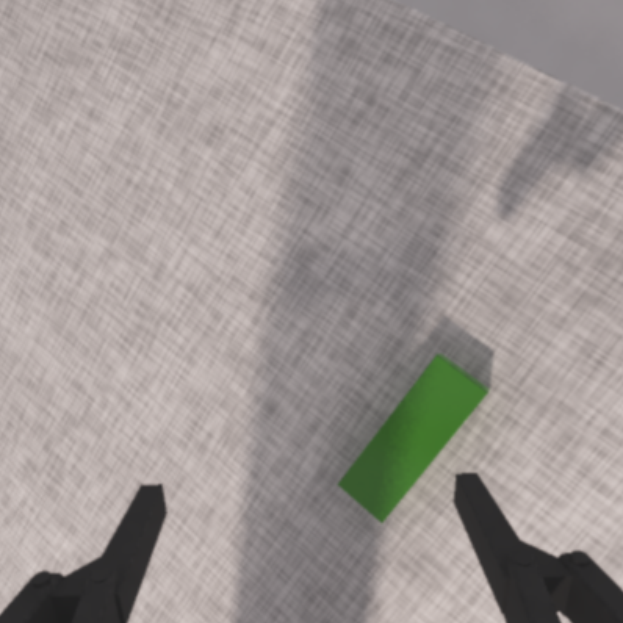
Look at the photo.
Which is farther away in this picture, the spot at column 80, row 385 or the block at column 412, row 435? The spot at column 80, row 385.
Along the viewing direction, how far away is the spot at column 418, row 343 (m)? 0.289 m.
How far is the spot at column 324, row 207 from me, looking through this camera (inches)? 12.3 in.
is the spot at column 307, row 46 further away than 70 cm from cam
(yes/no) No.
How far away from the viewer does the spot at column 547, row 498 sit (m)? 0.261 m.
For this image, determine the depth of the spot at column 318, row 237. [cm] 31.3 cm.
